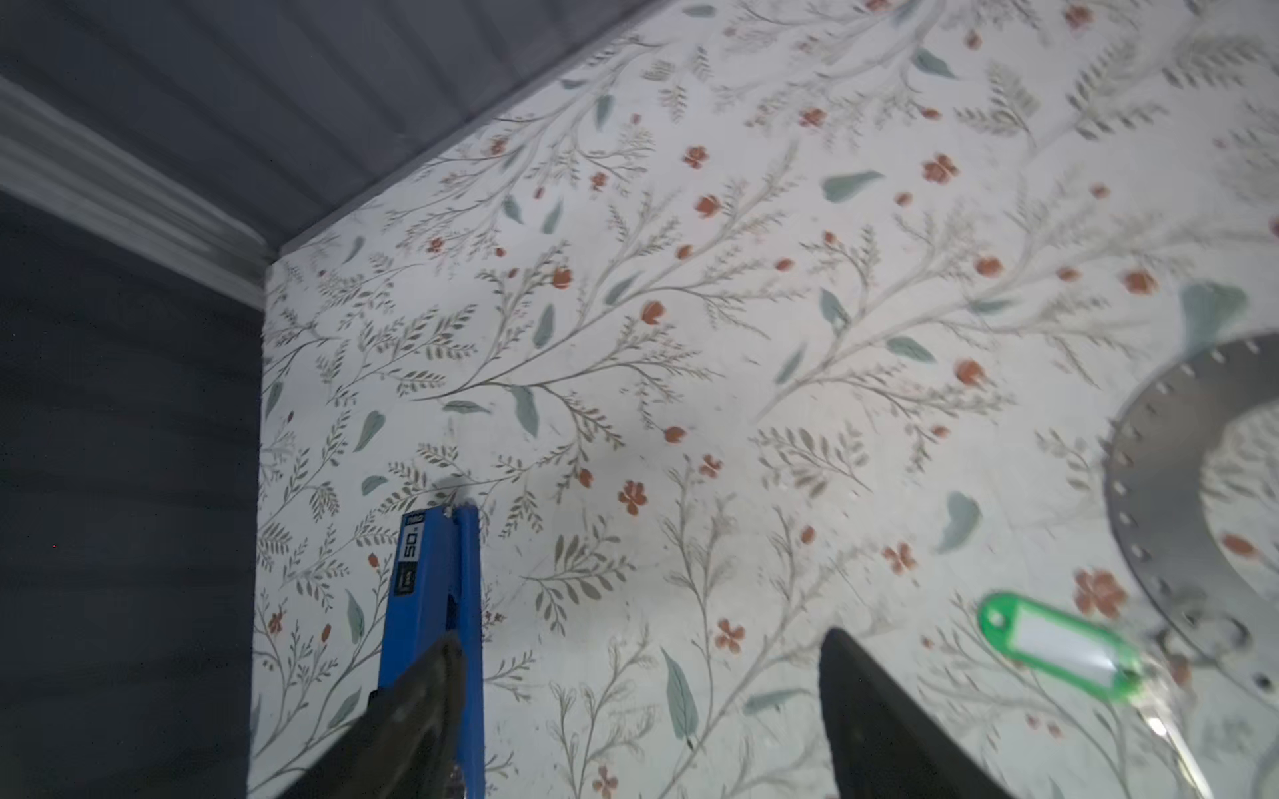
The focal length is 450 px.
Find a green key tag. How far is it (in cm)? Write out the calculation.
Pixel: (1032, 634)
Opposite edges: (1048, 674), (1074, 616)
Size in the image = sqrt((1074 - 1048)**2 + (674 - 616)**2) = 64 px
True size ~ 2.3 cm
Distance from the camera = focal length * true size / size in the image = 450 * 2.3 / 64 = 16.2 cm
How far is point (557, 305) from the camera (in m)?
0.303
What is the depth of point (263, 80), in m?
0.354
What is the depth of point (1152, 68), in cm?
22.3
